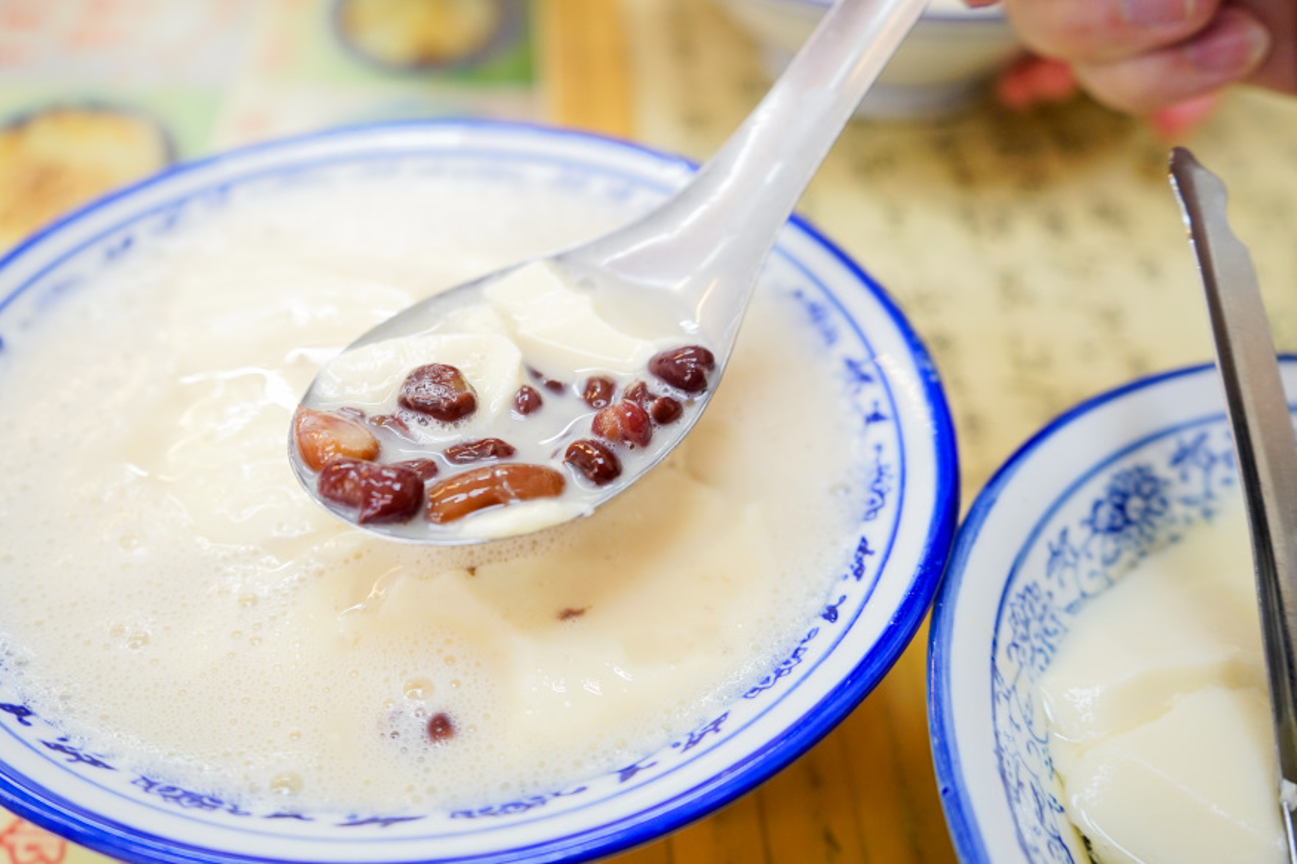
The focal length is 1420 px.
real length of the red bean seen at <489, 489>: 0.8 inches
the red bean seen at <489, 489> observed depth: 8.3 inches
